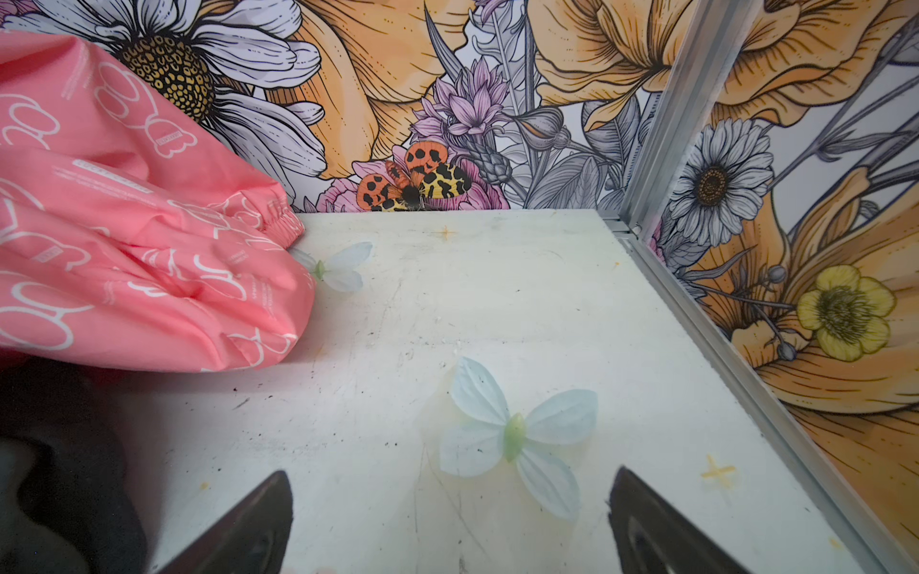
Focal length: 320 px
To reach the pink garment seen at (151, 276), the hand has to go left.
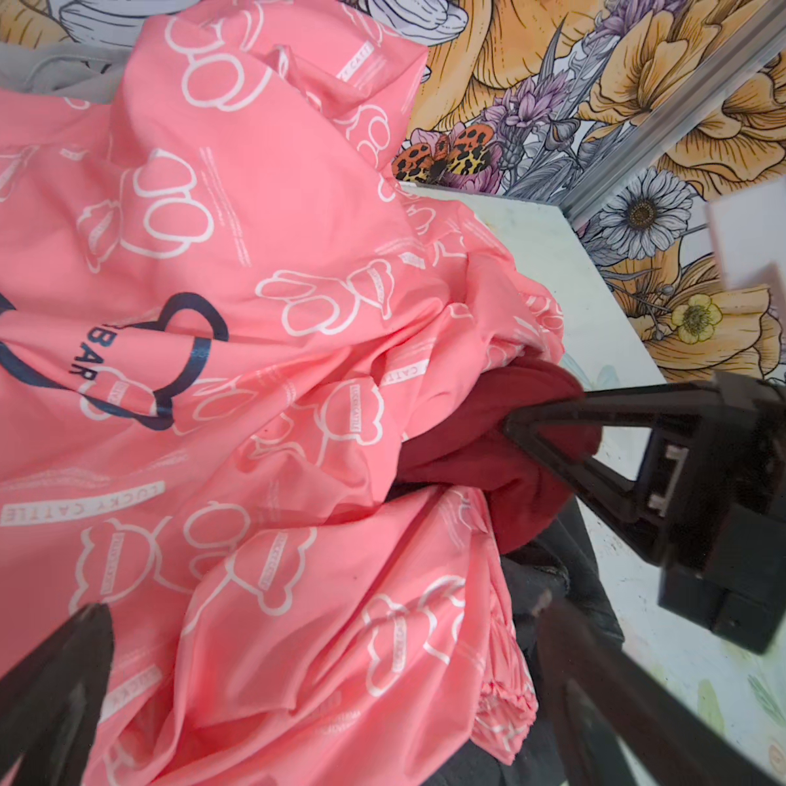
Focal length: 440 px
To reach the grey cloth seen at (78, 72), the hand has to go left.
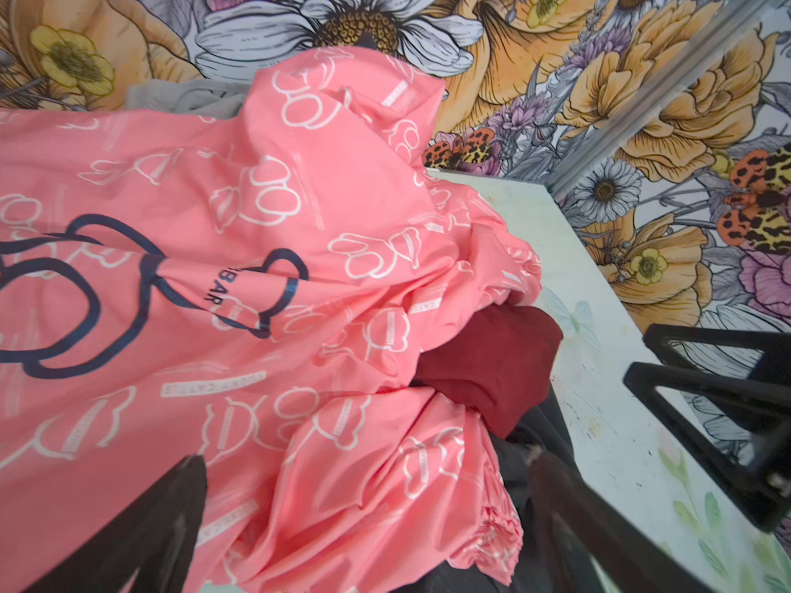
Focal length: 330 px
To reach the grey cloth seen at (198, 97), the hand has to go left.
